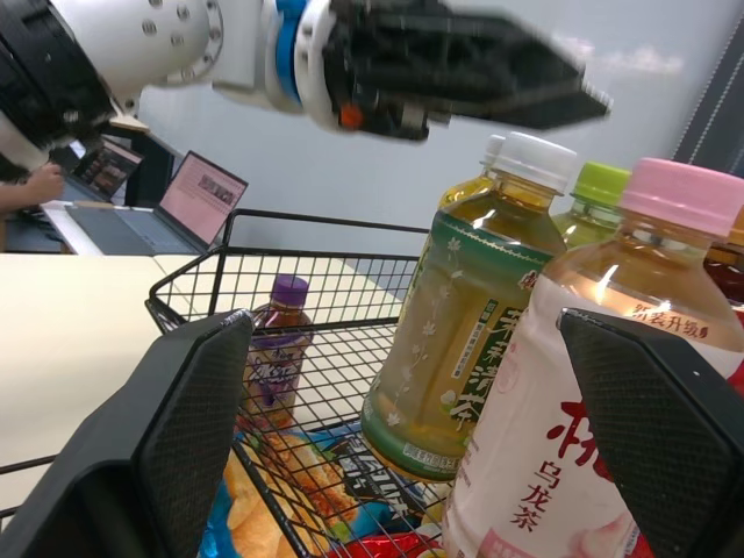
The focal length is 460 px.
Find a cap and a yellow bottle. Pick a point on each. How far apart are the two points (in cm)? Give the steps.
Cap: at (688, 197), depth ~ 12.2 cm
Yellow bottle: at (494, 238), depth ~ 16.9 cm
Gap across the image ~ 4.1 cm
Depth gap = 16.9 - 12.2 = 4.7 cm
Distance = sqrt(gap across the image**2 + depth gap**2) = sqrt(4.1**2 + 4.7**2) = 6.2 cm
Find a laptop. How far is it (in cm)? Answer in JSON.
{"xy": [202, 194], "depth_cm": 117.2}
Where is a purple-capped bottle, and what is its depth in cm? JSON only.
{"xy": [274, 355], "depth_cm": 37.1}
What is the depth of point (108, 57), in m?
0.209
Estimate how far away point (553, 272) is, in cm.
14.8
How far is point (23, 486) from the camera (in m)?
0.293
